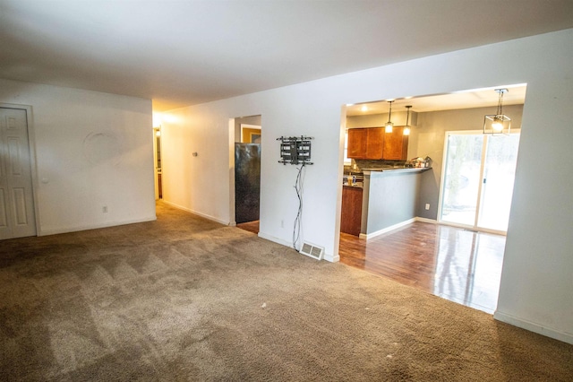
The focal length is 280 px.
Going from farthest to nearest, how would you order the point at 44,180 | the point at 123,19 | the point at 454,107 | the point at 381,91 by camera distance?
the point at 454,107
the point at 44,180
the point at 381,91
the point at 123,19

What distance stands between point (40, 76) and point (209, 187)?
3208 mm

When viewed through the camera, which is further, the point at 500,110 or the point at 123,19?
the point at 500,110

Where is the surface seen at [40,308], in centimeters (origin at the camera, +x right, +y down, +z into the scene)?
(-228, 109, 262)

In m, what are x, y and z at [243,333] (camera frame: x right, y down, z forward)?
(-0.35, 1.18, 2.35)

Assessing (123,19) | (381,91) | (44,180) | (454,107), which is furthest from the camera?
(454,107)

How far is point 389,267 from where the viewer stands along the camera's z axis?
383 cm

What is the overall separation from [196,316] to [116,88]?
4199mm

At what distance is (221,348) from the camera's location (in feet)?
7.08

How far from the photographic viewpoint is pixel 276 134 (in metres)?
4.64

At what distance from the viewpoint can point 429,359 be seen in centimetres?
210

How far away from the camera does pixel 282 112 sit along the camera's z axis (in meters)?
4.48

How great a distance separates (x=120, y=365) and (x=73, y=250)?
2956mm

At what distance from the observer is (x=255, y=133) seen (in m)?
7.84

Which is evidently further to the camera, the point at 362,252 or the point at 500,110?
the point at 500,110

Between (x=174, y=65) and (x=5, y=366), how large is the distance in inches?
122

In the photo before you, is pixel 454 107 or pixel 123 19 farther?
pixel 454 107

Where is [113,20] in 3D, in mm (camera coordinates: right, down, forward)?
(-1370, -1349, 2240)

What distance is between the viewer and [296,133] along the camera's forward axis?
14.1ft

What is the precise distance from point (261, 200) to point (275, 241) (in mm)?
770

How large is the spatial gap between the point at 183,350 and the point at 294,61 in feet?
9.67

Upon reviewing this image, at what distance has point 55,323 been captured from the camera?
2416 millimetres

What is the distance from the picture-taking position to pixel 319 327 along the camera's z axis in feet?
8.02
